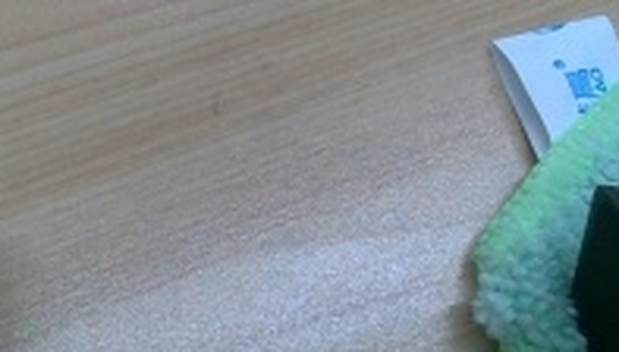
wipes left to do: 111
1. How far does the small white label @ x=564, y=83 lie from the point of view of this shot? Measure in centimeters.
approximately 12.5 cm
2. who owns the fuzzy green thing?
can't tell from the photo
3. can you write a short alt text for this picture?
a fuzzy green cloth and a white tag with blue print at the right side of a wood-grain surface.
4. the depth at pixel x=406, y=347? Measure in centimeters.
approximately 9.9 cm
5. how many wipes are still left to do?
there are 111 wipes left to do.
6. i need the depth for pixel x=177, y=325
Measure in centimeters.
approximately 9.5 cm
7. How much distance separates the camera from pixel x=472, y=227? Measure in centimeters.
approximately 10.9 cm
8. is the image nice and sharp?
no, it's fairly soft and grainy, so fine details are hard to make out.
